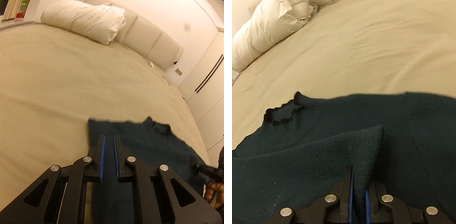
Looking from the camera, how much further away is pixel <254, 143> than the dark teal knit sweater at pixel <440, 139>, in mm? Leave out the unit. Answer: 148
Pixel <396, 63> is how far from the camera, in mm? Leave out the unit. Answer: 218
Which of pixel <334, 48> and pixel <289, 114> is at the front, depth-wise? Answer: pixel <289, 114>
